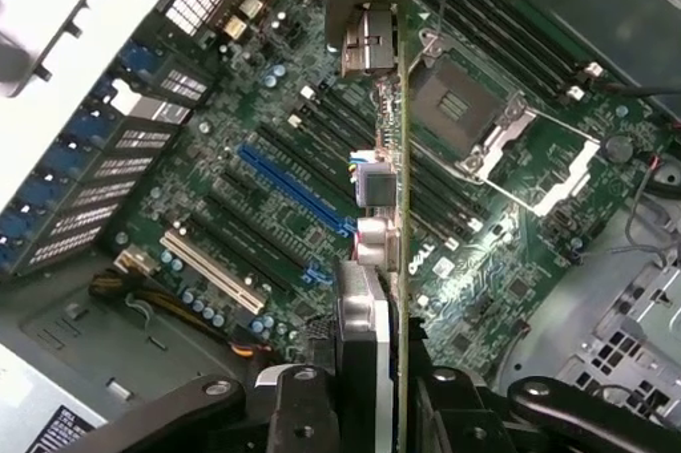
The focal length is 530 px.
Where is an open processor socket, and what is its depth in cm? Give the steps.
Position in the image: (470, 109)
Endpoints: (473, 179), (519, 92)
Size in pixels = √((519 - 473)² + (179 - 92)²) = 98 px
True size ≈ 7.1 cm
Distance = focal length · true size / size in pixels = 530 · 7.1 / 98 = 38.4 cm
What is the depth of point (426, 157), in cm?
37.6
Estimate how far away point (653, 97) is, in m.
0.370
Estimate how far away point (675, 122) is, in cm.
37.4
